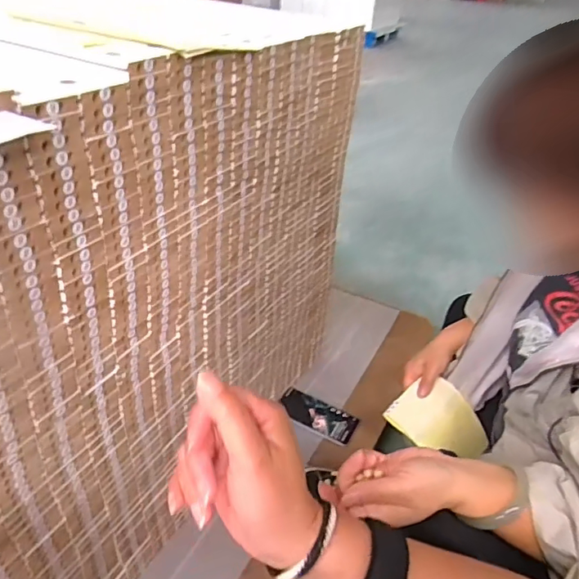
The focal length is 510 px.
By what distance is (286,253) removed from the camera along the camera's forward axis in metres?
0.831

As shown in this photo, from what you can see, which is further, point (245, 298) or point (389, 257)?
point (389, 257)

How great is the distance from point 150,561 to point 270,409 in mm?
580

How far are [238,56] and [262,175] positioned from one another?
6.62 inches

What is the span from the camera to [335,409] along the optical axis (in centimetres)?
105.7

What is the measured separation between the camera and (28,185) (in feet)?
1.215

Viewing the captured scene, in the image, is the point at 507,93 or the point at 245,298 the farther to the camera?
the point at 245,298

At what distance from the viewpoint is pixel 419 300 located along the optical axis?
1696 mm

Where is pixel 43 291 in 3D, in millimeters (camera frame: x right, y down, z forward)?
(-201, 2, 416)

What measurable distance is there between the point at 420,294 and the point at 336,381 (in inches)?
27.83

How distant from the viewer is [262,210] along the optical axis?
708 mm

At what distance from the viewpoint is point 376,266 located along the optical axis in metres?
2.173

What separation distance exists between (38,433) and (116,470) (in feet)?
0.558

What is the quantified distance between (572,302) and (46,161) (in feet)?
2.091

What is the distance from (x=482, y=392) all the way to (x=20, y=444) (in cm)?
68.2

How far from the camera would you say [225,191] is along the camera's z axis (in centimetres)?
60.7

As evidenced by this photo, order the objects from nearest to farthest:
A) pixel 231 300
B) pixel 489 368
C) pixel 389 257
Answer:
pixel 231 300 < pixel 489 368 < pixel 389 257

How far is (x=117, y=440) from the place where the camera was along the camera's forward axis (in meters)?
0.597

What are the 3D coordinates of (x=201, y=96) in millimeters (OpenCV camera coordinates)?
(-88, -193, 507)

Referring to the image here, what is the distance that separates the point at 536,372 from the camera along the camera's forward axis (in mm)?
567

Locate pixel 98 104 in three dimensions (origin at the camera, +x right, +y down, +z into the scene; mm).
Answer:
(-149, -145, 397)

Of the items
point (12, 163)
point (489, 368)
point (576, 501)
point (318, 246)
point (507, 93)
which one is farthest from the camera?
point (318, 246)

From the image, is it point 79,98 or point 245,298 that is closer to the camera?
point 79,98
